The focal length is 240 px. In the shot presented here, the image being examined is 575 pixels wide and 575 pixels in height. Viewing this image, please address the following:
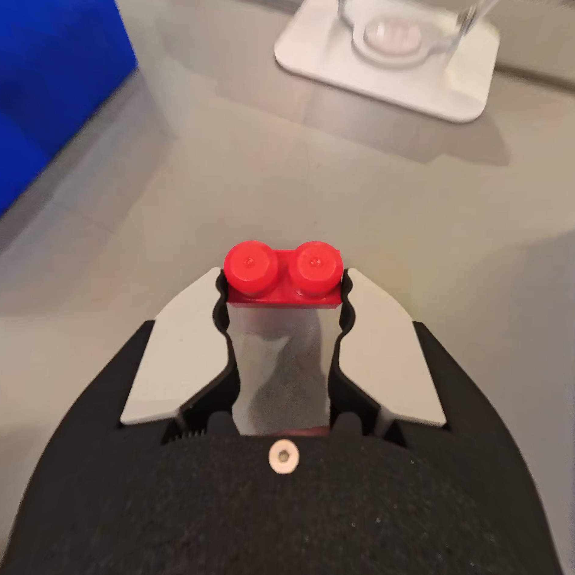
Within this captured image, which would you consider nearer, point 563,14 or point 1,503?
point 1,503

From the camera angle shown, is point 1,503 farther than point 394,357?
Yes

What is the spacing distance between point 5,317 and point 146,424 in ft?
0.656

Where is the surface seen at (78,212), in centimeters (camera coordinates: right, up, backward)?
(-17.1, 6.1, -20.0)

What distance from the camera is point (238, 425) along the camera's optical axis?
0.506 ft

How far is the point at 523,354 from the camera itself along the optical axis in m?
0.173

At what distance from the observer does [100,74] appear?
0.732 feet

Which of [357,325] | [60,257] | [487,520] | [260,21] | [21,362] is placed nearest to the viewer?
[487,520]

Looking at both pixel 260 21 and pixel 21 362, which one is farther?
pixel 260 21

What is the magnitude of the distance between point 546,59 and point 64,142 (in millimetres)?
515

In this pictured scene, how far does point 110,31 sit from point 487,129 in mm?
362

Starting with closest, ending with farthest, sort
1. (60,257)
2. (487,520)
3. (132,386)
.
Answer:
(487,520), (132,386), (60,257)

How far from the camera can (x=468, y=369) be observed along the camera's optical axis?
169mm

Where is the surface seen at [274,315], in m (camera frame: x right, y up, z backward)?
(-0.009, -0.020, -0.178)

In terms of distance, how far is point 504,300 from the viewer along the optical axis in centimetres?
18.6

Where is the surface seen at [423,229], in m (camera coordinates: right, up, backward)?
(0.114, 0.049, -0.204)

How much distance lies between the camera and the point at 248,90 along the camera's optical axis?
251 millimetres

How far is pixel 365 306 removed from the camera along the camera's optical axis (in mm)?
97

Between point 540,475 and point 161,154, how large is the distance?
36.6 cm

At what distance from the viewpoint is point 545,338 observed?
17.7cm

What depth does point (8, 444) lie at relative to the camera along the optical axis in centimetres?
14.7

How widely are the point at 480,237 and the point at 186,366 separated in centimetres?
24.1

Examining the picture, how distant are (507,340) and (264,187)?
0.729 ft
